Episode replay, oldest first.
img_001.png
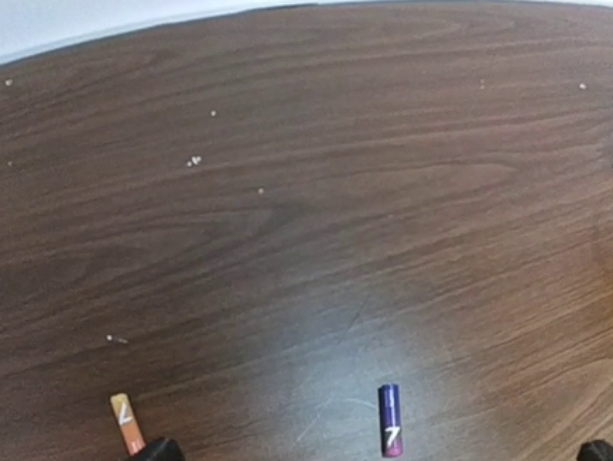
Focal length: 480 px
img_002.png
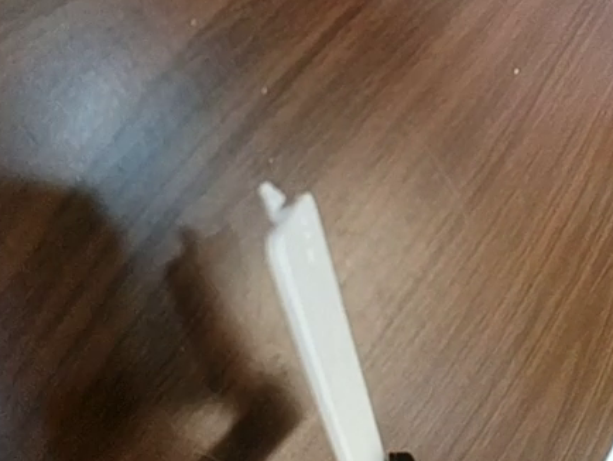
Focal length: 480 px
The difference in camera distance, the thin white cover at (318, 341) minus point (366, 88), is -53 millimeters.
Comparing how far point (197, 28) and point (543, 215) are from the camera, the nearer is point (197, 28).
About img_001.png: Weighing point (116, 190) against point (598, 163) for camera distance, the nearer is point (116, 190).
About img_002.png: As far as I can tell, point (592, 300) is 174 millimeters from the camera.
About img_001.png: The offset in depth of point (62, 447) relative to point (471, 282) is -77 millimeters.
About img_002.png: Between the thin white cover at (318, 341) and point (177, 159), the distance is 52 millimeters.
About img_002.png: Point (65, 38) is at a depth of 82 millimeters.
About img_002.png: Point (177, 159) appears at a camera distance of 95 millimeters.
